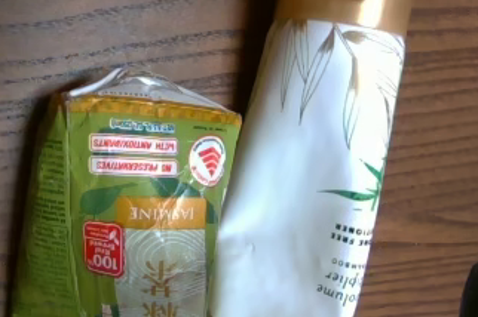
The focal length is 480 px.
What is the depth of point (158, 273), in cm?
13.2
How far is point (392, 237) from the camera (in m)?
0.235
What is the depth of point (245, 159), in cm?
17.0
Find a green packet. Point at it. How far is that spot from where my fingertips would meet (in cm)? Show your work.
Where the fingertips would meet: at (195, 290), depth ≈ 9.5 cm
Green packet: at (140, 139), depth ≈ 13.1 cm
Forward = object depth - fingertip depth = 13.1 - 9.5 = 3.6 cm
Right of the fingertips ≈ -1.5 cm
Down from the fingertips ≈ -2.8 cm
Total distance = sqrt(forward^2 + right^2 + down^2) = sqrt(3.6^2 + (-1.5)^2 + (-2.8)^2) = 4.8 cm
